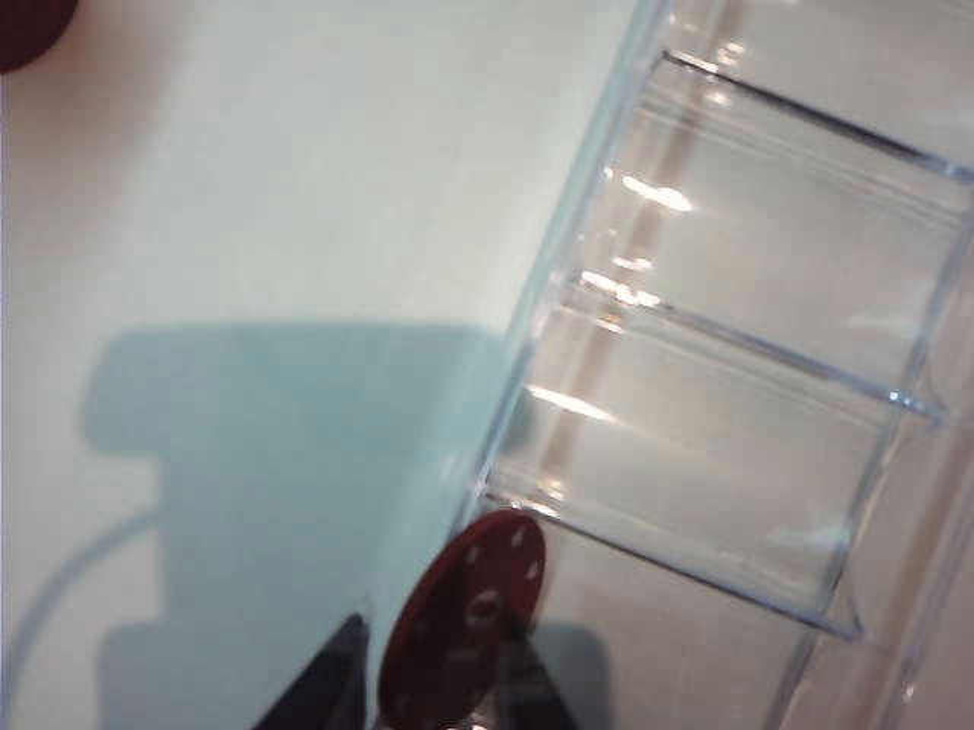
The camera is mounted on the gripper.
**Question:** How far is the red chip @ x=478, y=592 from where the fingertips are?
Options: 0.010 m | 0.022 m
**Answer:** 0.010 m

